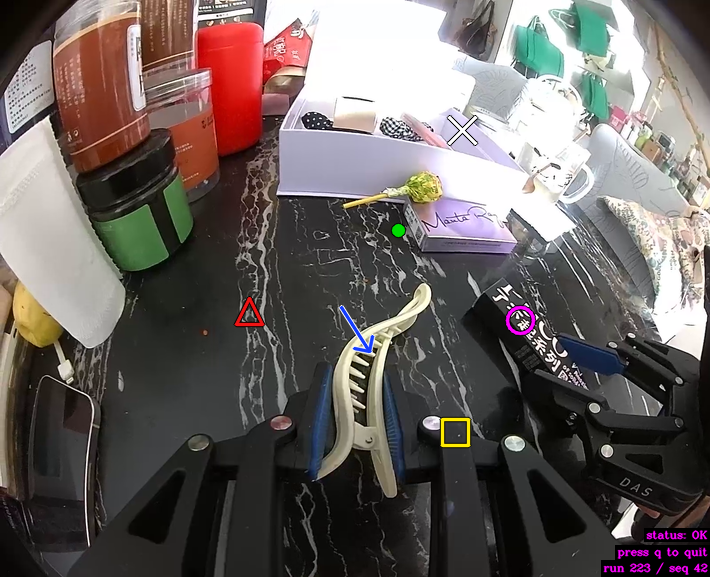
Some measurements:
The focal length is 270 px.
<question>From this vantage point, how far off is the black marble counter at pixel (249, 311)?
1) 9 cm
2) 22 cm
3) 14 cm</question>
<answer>3</answer>
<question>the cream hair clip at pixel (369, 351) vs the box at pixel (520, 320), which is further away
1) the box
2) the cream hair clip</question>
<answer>1</answer>
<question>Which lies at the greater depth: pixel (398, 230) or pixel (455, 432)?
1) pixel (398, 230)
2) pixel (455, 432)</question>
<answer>1</answer>
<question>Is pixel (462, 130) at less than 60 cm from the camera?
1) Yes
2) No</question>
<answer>1</answer>
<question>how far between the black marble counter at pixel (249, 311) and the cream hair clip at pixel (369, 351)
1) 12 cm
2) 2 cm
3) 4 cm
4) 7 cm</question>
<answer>4</answer>
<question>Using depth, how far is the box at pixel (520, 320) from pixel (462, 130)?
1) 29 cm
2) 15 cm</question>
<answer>1</answer>
